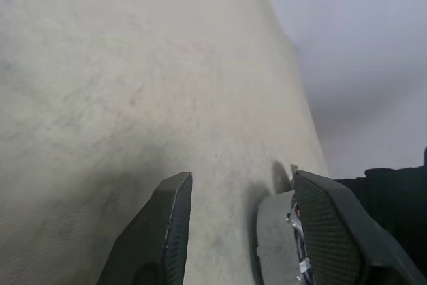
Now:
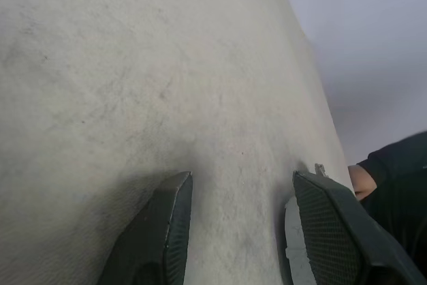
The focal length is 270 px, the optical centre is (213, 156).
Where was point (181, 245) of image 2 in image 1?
on the gripper
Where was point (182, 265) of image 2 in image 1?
on the gripper
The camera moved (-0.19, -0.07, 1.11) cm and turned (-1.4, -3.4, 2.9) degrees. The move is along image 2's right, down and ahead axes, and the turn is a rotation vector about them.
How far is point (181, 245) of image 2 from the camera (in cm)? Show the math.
Match in image 1: it moves with the camera, so can't triangulate
Estimated depth ≈ 8.0 cm
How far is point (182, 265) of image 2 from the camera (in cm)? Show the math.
Match in image 1: it moves with the camera, so can't triangulate
Estimated depth ≈ 8.1 cm
